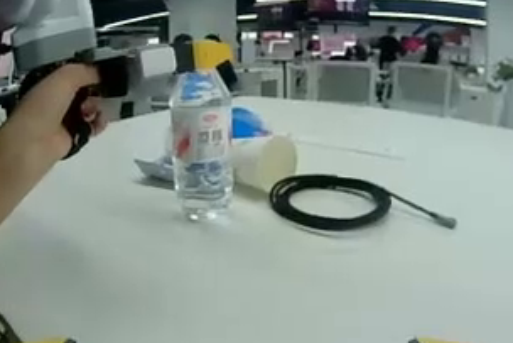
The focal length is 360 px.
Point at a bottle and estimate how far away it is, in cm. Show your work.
Position in the image: (199, 149)
Edge pixels: (172, 145), (230, 145)
Apparent span = 230 − 172 = 58 px
True span ≈ 5.5 cm
Depth = focal length × true span ÷ apparent span = 360 × 5.5 ÷ 58 = 34.1 cm
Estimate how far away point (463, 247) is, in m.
0.287
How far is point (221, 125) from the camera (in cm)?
33.3
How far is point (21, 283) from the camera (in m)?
0.254
